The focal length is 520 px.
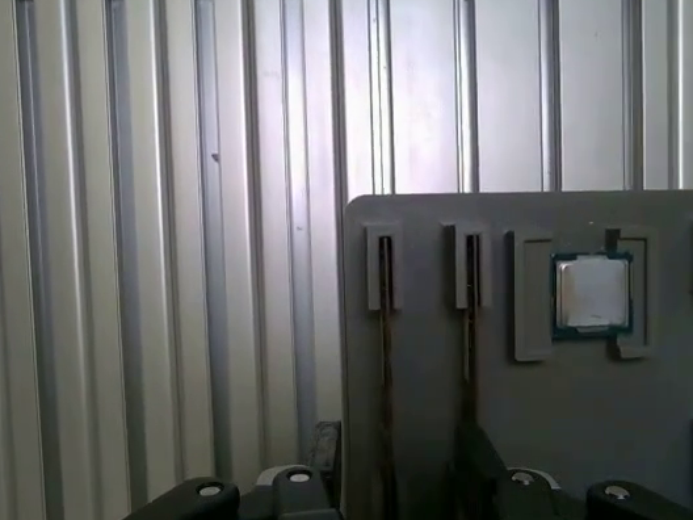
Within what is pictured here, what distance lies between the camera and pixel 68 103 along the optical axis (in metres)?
0.238

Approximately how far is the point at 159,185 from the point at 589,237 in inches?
7.70

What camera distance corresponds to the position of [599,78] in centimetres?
23.8

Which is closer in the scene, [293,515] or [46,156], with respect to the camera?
[293,515]

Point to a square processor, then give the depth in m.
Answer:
(592,296), 0.219 m

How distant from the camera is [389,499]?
8.81 inches

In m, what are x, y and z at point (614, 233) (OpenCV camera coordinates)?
(0.118, -0.012, 0.224)

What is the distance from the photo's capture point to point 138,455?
24.1 centimetres

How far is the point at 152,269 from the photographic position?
0.784ft

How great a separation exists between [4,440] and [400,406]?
0.605 feet

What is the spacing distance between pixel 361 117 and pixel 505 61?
7.1 centimetres

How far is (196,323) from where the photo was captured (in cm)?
24.0

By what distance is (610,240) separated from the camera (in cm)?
22.6

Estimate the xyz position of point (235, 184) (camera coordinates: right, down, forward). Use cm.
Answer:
(-5.0, -3.4, 23.8)

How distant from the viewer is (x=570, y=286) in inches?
8.64

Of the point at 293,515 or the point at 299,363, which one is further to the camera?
the point at 299,363

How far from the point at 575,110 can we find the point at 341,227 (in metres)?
0.121

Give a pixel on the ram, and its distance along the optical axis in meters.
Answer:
[383, 376], 0.230 meters
